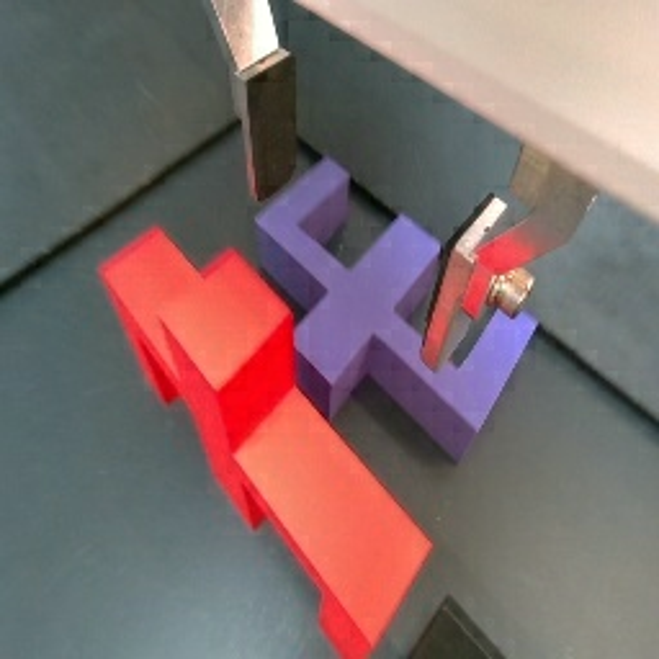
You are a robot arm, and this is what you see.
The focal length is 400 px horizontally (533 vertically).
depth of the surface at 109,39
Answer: 27.4 cm.
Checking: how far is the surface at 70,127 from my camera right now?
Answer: 26.3 cm.
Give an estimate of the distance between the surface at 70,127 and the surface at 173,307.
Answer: 20.5 cm.
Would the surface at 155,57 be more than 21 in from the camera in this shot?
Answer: Nope.
